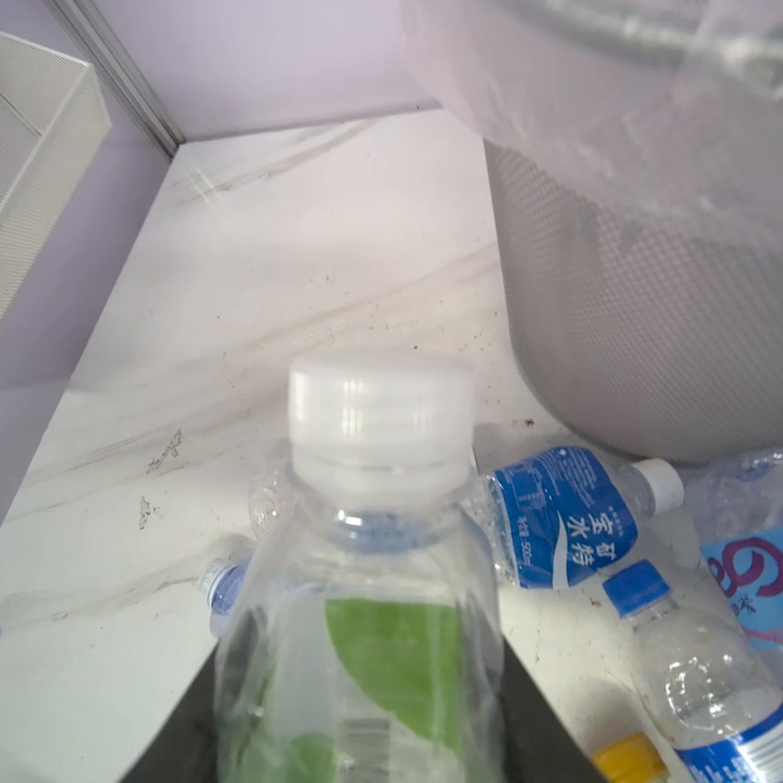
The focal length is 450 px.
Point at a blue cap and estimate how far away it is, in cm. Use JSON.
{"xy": [635, 588], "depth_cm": 24.4}
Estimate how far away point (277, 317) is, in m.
0.459
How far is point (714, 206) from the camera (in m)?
0.123
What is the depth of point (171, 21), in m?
0.533
